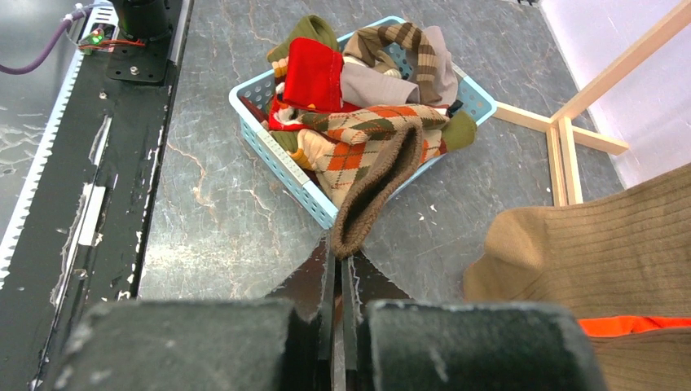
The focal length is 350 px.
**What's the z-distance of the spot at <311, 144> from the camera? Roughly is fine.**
Approx. 0.40 meters.

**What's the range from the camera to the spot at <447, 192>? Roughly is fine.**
Approx. 0.50 meters.

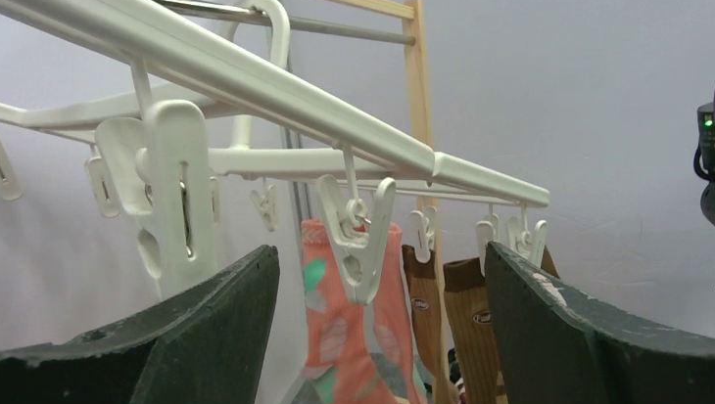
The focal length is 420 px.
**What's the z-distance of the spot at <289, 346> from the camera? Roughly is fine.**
Approx. 0.80 meters.

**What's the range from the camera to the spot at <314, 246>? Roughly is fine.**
Approx. 0.50 meters.

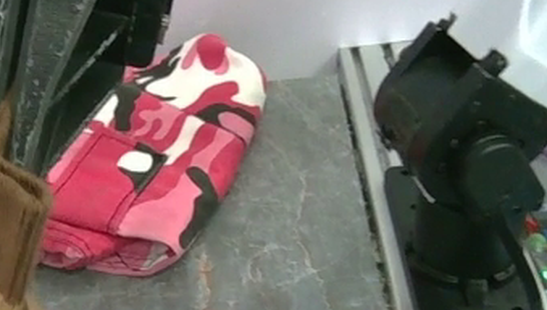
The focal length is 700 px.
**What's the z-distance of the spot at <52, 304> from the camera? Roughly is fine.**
Approx. 0.46 meters.

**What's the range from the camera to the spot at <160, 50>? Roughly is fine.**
Approx. 0.70 meters.

